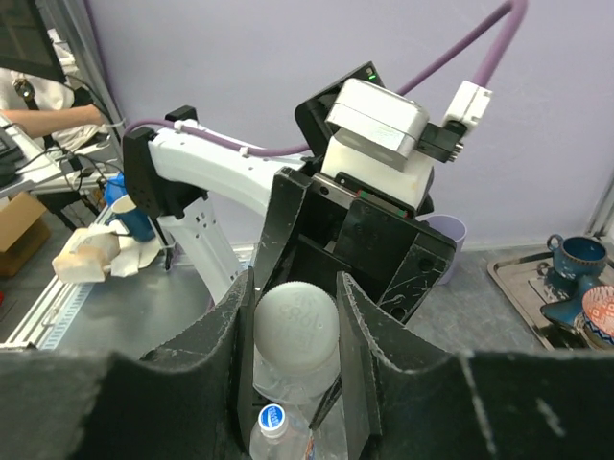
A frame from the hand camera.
> Please tell me the depth of the point at (327, 220) as seen from the camera.
approx. 23.9 centimetres
> Please tell me the depth of the point at (118, 227) as seen from the camera.
approx. 96.2 centimetres
> Please tell me the depth of the point at (27, 294) as seen from the camera.
approx. 208.2 centimetres
> Please tell me the depth of the point at (476, 51) as seen from the camera.
approx. 64.6 centimetres
> Please tell me the depth of the point at (575, 45) as seen from the camera.
approx. 63.6 centimetres
> Please tell me the depth of the point at (182, 112) as seen from the camera.
approx. 44.9 centimetres
> Give the depth of the point at (363, 138) relative to the camera.
approx. 17.0 centimetres
> How far does the point at (363, 138) sit from the point at (27, 294)?
approx. 251.6 centimetres
